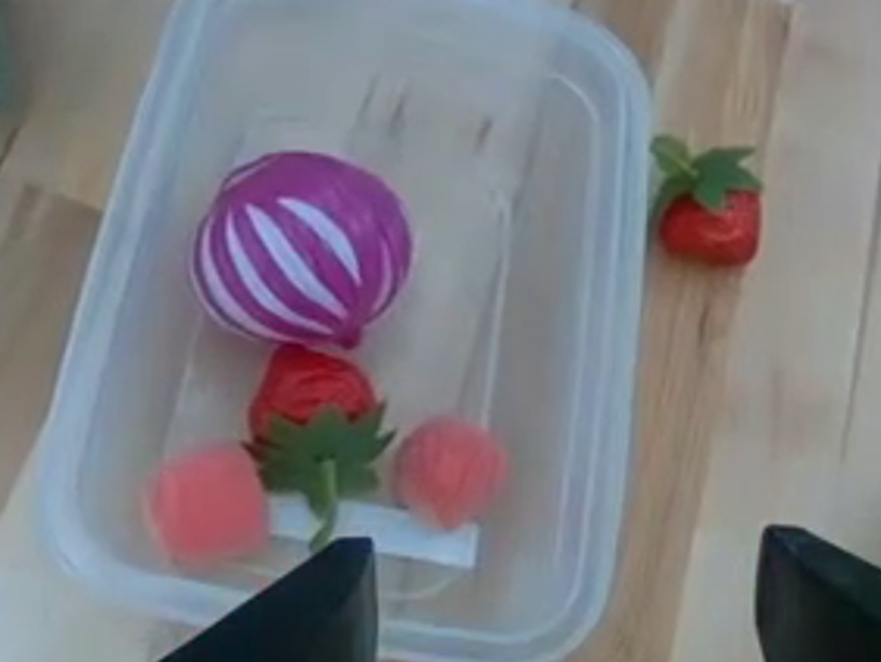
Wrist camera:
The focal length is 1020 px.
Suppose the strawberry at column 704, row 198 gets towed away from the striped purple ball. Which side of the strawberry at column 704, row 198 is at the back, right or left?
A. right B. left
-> B
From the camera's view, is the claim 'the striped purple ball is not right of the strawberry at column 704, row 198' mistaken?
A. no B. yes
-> A
